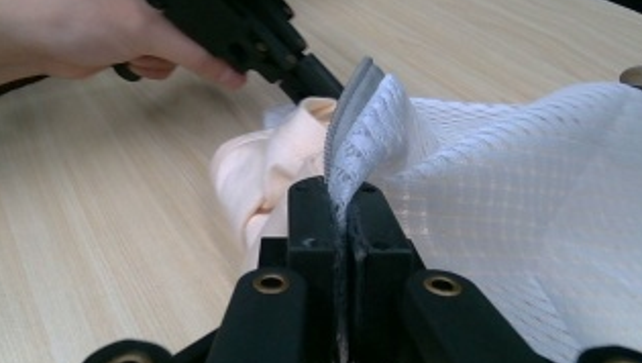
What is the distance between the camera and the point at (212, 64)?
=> Depth: 24.2 cm.
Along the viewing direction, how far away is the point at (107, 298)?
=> Somewhere near 22.3 cm.
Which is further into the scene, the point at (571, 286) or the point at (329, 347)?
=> The point at (571, 286), by depth.
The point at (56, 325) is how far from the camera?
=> The depth is 21.4 cm.
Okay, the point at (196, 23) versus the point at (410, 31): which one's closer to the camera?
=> The nearer one is the point at (196, 23).
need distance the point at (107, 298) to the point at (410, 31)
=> roughly 30.9 cm
